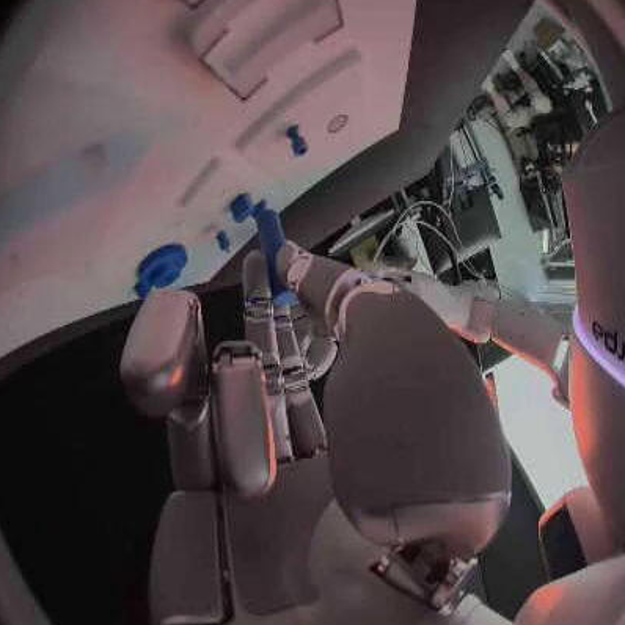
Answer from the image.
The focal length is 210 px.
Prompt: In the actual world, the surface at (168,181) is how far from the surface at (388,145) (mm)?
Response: ~302 millimeters

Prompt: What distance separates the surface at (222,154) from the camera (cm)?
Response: It's about 14.6 centimeters away.

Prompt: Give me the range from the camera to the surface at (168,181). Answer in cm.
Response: 13.2 centimeters.

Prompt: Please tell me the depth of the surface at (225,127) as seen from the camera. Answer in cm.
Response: Roughly 12.6 centimeters from the viewpoint.

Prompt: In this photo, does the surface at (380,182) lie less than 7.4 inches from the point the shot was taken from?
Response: No.

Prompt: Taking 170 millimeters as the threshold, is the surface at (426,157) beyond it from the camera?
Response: Yes.

